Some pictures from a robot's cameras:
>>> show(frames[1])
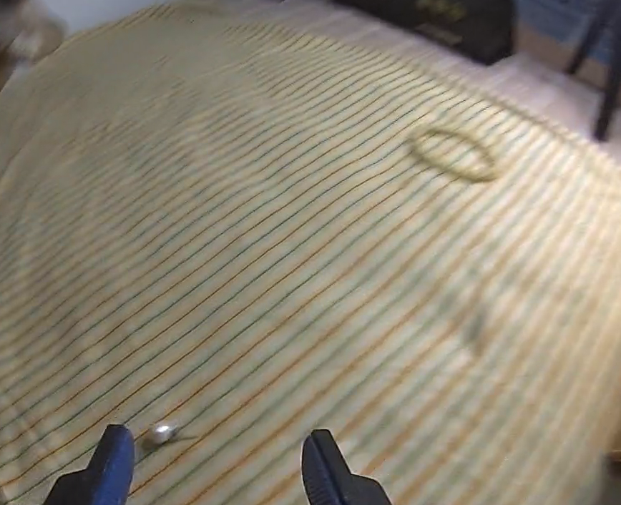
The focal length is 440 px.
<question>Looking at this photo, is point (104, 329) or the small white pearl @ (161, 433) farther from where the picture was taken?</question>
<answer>point (104, 329)</answer>
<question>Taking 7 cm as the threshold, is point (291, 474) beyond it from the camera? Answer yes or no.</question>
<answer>yes</answer>
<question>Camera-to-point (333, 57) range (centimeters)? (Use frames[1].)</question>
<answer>37.6</answer>
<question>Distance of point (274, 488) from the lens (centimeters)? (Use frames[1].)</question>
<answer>14.9</answer>
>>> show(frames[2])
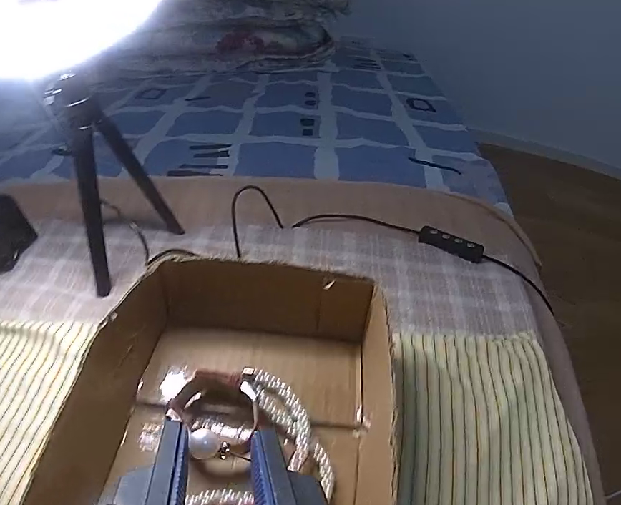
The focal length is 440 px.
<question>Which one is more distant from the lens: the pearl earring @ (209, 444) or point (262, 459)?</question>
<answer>pearl earring @ (209, 444)</answer>
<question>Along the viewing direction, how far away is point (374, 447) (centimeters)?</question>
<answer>23.1</answer>
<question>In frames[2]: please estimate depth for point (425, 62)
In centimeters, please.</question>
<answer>146.0</answer>
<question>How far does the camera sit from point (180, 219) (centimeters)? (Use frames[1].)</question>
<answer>24.4</answer>
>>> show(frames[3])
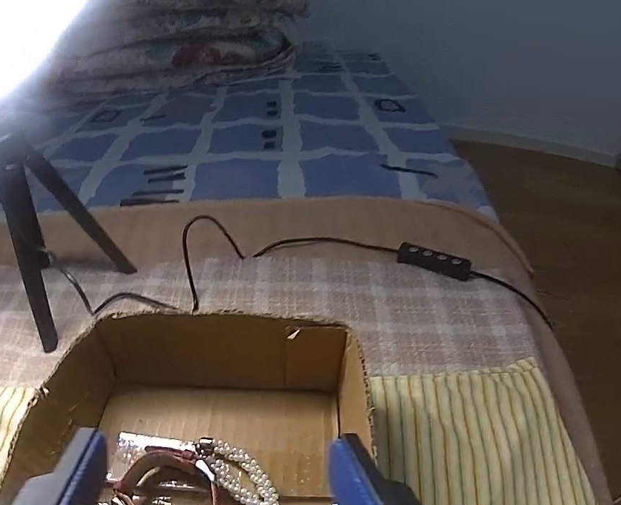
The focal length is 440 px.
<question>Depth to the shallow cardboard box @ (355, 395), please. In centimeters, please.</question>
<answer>22.6</answer>
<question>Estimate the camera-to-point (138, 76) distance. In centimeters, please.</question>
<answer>94.9</answer>
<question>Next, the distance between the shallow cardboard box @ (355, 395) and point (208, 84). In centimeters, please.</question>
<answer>92.8</answer>
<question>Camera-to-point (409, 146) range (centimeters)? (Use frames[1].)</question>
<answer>28.7</answer>
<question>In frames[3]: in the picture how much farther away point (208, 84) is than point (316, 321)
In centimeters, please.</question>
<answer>73.0</answer>
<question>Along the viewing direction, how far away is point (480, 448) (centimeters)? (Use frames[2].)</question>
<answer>26.2</answer>
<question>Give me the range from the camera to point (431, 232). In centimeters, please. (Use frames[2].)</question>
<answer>45.1</answer>
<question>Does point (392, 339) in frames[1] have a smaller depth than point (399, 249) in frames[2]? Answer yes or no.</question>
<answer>yes</answer>
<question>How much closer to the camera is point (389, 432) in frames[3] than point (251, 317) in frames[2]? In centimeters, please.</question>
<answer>7.2</answer>
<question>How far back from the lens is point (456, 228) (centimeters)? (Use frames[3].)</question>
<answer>46.4</answer>
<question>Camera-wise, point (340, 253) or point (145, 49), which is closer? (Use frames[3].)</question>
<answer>point (340, 253)</answer>
